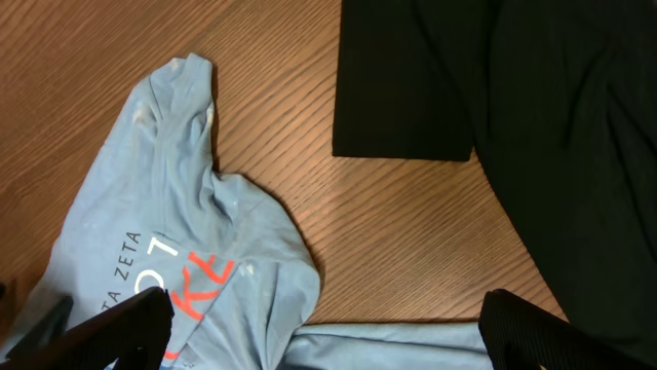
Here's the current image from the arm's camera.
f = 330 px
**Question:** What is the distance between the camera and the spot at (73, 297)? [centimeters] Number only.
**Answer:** 37.1

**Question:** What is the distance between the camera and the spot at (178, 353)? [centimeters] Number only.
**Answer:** 36.7

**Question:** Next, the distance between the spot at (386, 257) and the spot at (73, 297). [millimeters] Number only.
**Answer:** 351

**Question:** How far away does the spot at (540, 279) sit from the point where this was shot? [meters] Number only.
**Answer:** 0.328

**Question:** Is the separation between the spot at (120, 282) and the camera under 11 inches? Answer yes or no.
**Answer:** No.

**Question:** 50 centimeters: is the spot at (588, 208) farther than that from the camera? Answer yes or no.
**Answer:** No.

